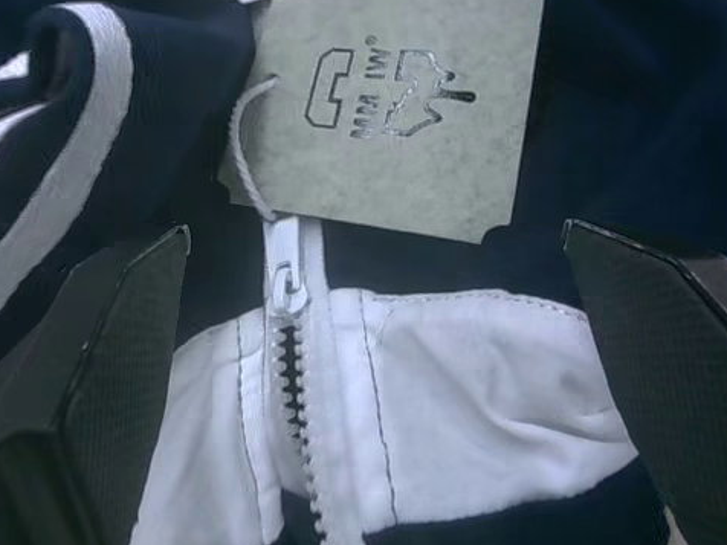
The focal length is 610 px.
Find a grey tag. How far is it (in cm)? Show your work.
Position in the image: (390, 106)
Edge pixels: (252, 74), (527, 109)
Apparent size = sqrt((527 - 252)**2 + (109 - 74)**2) = 277 px
Physical size ~ 6.3 cm
Depth = focal length * physical size / apparent size = 610 * 6.3 / 277 = 13.9 cm
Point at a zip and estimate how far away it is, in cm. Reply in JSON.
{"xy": [306, 435], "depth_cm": 11.4}
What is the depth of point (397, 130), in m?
0.132
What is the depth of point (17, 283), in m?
0.098
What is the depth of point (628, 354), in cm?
8.2
